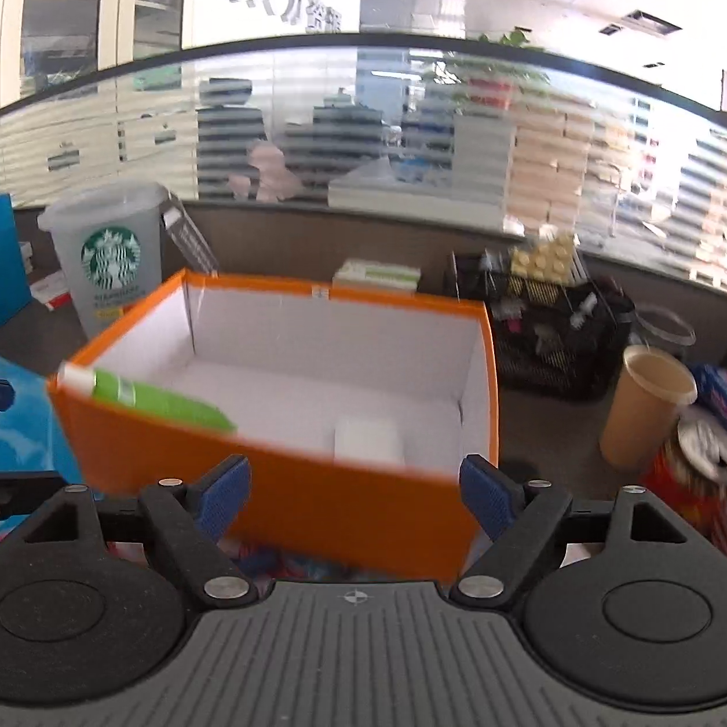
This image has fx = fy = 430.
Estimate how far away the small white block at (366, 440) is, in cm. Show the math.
True size ≈ 5.4 cm
Opposite edges: (334, 438), (402, 443)
Size in pixels = √((402 - 334)² + (443 - 438)²) = 68 px
Distance from the camera = focal length · true size / size in pixels = 430 · 5.4 / 68 = 34.1 cm
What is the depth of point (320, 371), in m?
0.419
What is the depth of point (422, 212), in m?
0.479
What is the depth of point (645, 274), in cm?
42.3
